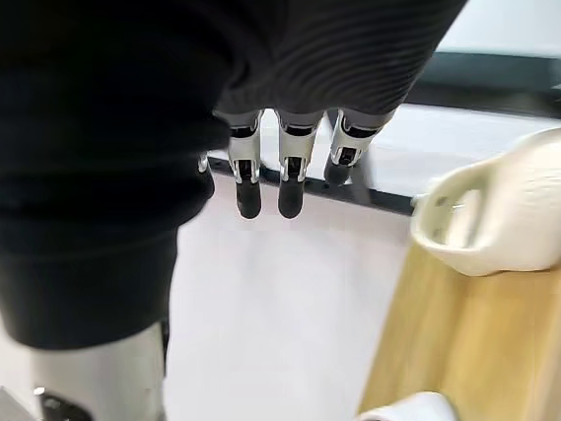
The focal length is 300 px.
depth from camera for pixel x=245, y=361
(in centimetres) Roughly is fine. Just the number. 49
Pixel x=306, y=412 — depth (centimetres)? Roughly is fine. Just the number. 43
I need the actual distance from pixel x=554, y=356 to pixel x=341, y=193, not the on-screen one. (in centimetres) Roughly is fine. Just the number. 32
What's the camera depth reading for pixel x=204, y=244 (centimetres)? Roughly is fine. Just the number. 57
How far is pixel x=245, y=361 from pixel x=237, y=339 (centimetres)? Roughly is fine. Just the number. 4
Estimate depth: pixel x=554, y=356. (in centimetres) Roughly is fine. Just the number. 18
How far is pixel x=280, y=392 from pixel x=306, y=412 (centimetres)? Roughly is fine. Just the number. 5
